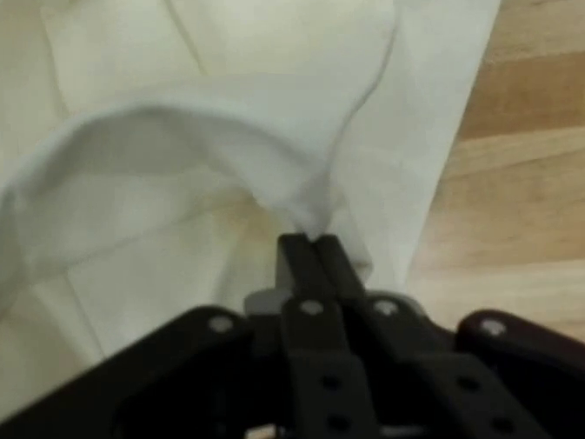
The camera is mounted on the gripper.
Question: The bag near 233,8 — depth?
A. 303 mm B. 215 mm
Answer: B. 215 mm

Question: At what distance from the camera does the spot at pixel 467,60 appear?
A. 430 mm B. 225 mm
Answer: B. 225 mm

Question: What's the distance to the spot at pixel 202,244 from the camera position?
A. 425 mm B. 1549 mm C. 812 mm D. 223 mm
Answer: D. 223 mm

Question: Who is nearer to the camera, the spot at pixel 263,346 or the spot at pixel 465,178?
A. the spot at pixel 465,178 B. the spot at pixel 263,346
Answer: B. the spot at pixel 263,346

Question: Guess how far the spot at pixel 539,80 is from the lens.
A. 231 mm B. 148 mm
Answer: A. 231 mm

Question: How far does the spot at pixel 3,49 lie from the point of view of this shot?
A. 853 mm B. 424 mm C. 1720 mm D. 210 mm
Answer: D. 210 mm

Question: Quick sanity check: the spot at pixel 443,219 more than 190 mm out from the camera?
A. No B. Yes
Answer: B. Yes

